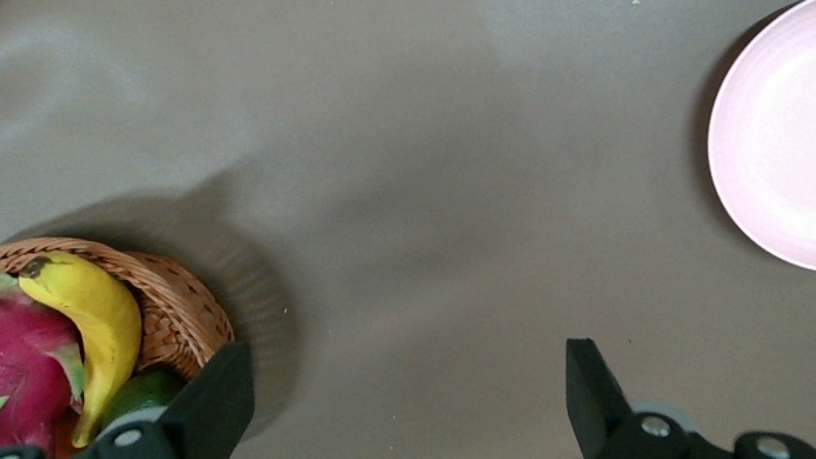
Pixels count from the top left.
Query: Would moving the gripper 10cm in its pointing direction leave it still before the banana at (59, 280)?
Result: Yes.
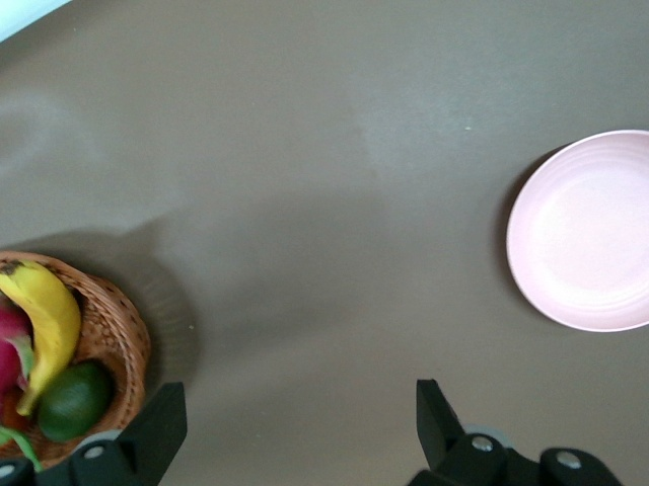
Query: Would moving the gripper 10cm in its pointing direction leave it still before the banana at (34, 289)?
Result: Yes.
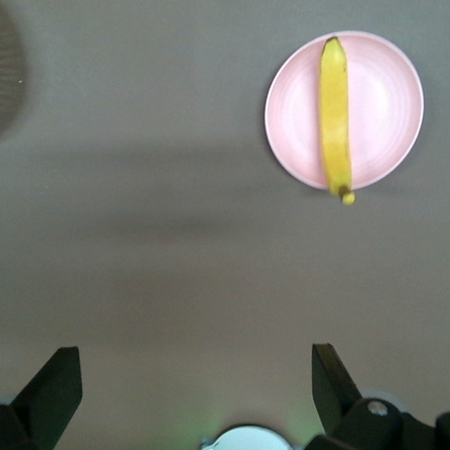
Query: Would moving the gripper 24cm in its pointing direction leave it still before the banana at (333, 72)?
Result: Yes.
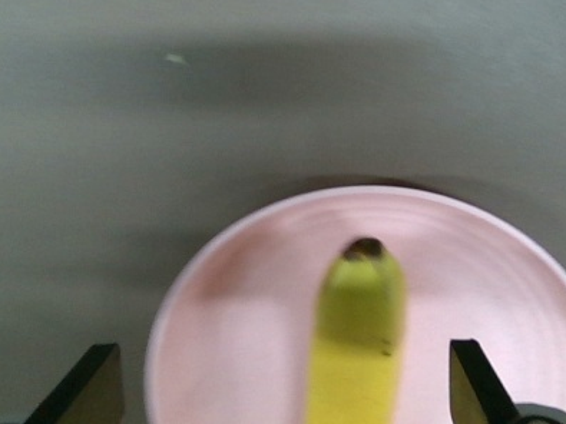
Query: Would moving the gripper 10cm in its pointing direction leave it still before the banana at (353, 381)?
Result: No.
